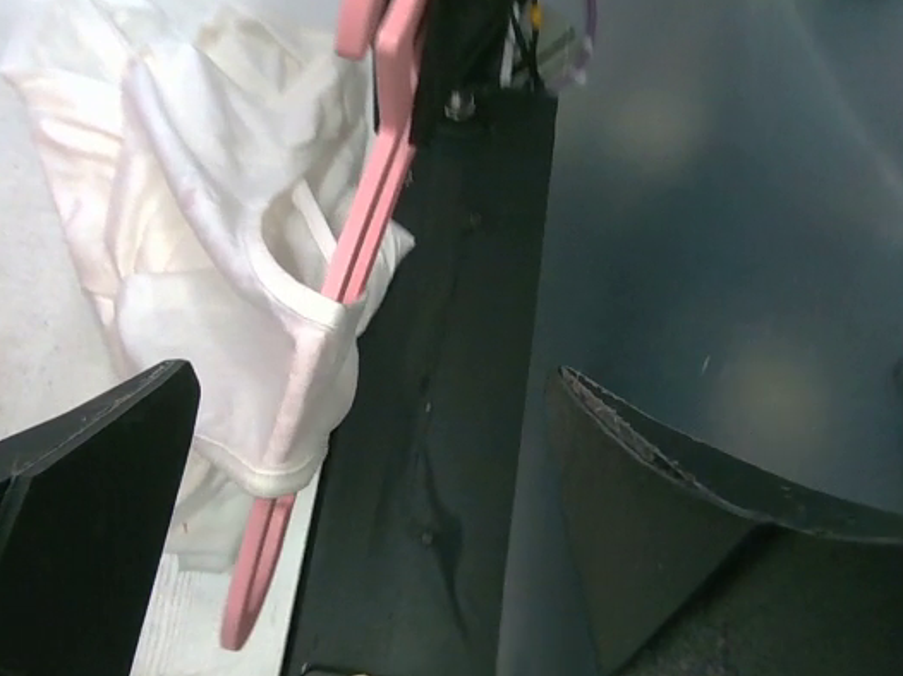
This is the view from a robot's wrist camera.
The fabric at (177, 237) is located 0.294 m from the end effector's fingertips.
